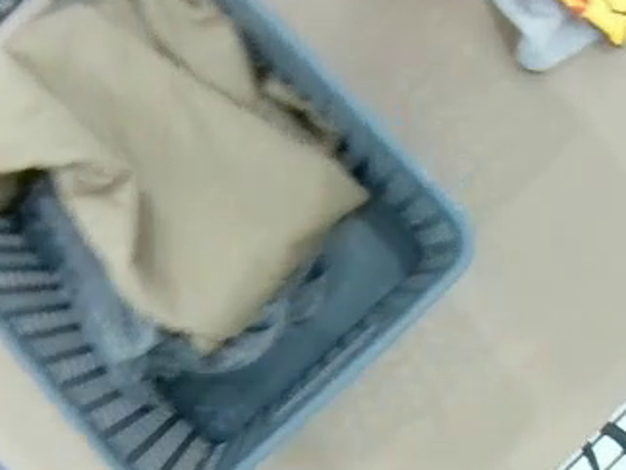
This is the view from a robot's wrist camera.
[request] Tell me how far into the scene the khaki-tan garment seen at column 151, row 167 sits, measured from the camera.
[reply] 38.3 centimeters
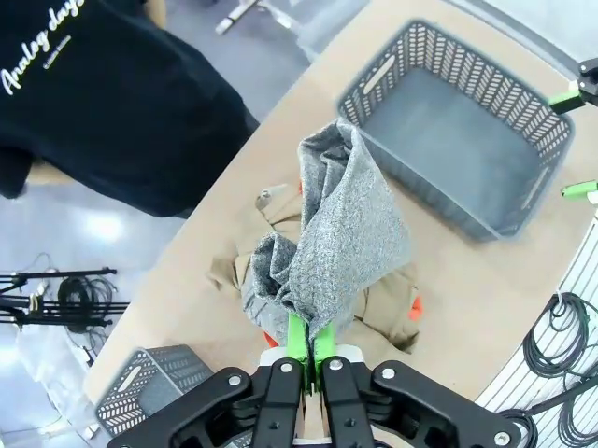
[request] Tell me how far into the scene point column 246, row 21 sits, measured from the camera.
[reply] 175.1 centimeters
